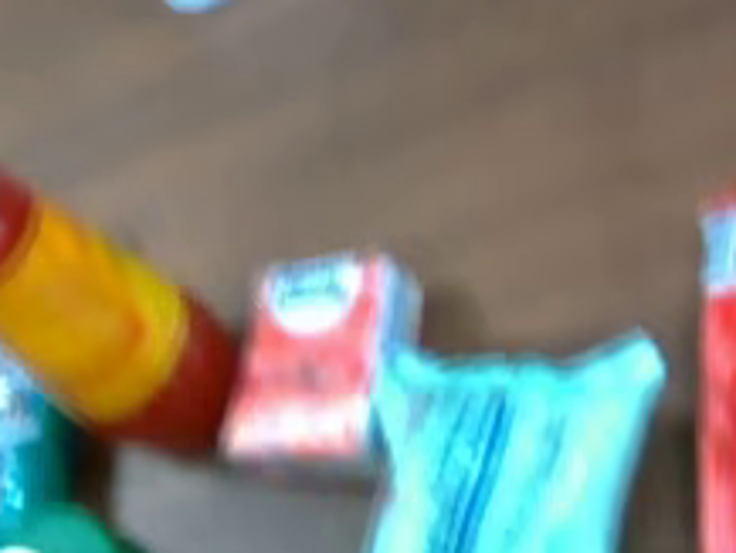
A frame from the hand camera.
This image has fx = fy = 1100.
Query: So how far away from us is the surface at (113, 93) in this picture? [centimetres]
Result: 54.4
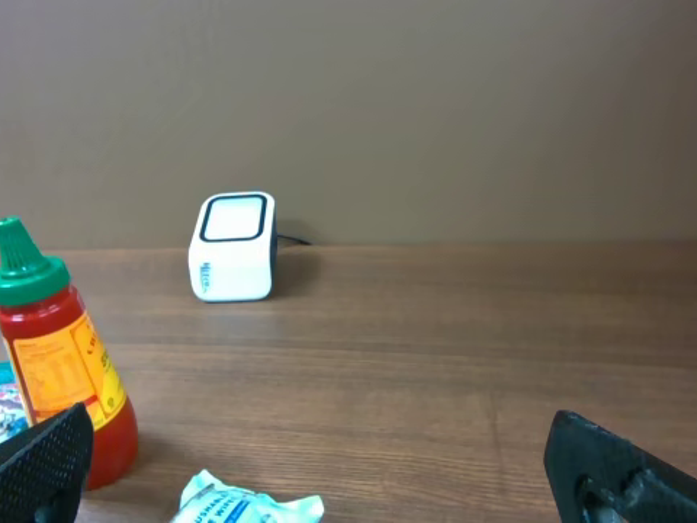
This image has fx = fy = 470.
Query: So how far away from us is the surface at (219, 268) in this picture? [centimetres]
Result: 49.1
